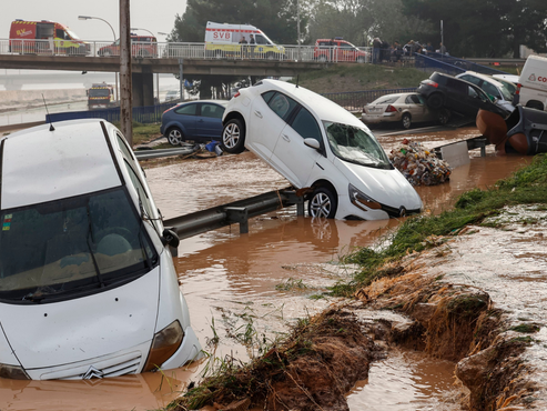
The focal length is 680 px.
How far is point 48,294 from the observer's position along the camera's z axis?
555cm

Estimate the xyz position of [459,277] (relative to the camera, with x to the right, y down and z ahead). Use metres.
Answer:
(1.67, 0.64, 6.20)

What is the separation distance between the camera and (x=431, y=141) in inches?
932

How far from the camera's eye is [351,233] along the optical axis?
35.8ft

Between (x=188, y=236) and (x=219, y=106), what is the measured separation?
13.0 metres

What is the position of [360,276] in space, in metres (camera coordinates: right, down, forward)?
(1.00, 0.81, 7.94)

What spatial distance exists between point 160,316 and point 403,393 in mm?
1960

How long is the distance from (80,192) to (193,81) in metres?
72.2

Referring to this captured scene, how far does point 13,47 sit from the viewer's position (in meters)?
54.5

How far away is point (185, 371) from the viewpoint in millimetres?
5305

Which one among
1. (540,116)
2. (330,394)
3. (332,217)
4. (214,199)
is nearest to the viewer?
(330,394)

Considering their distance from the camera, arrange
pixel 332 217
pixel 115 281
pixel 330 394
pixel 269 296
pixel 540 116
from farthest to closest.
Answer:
pixel 540 116, pixel 332 217, pixel 269 296, pixel 115 281, pixel 330 394

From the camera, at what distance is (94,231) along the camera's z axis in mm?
6108

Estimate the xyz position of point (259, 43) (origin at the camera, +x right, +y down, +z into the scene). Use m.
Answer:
(-1.09, -12.16, 51.52)

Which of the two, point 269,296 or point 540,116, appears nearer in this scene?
point 269,296

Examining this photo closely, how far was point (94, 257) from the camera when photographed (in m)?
5.91

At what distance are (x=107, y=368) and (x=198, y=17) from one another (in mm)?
76767

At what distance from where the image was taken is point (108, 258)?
19.4ft

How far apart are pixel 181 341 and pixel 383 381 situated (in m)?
1.61

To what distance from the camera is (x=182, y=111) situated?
22.9 m

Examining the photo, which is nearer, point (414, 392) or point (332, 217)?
point (414, 392)

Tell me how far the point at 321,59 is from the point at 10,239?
46.7 metres

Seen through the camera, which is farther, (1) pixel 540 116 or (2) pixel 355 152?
(1) pixel 540 116
